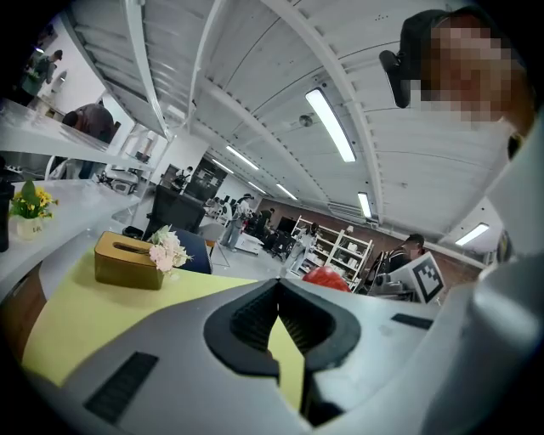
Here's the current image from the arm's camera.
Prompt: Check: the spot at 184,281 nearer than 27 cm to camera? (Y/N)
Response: N.

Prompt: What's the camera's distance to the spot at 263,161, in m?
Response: 4.118 m from the camera.

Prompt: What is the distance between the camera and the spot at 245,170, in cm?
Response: It's 464.6 cm away.

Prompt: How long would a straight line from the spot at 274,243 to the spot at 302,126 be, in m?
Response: roughly 3.869 m

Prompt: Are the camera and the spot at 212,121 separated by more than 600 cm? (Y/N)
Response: N.

